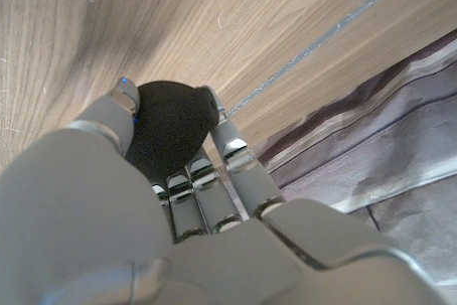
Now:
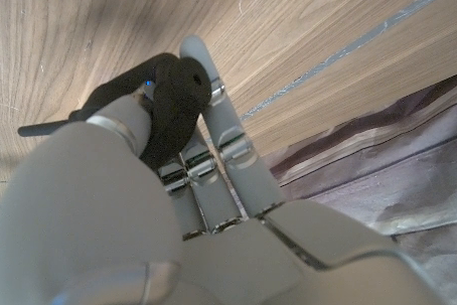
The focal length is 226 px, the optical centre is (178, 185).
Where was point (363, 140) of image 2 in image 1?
[333, 125]
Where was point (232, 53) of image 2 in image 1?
[213, 61]
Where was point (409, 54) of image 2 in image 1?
[360, 48]
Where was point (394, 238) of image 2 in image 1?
[369, 208]
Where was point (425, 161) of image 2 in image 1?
[385, 137]
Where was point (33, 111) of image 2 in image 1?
[33, 131]
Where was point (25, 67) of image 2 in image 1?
[29, 91]
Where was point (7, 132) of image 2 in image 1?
[6, 154]
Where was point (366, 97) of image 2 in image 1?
[331, 86]
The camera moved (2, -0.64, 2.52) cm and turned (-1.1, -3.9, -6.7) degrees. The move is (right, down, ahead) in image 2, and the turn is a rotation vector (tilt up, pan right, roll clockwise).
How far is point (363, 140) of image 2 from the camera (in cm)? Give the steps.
Match in image 1: (333, 125)
Lens distortion: small, but non-square pixels can throw off triangulation
Depth by eye ≈ 44.7 cm
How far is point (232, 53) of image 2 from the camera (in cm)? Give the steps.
Match in image 1: (213, 61)
Lens distortion: small, but non-square pixels can throw off triangulation
Depth by eye ≈ 24.0 cm
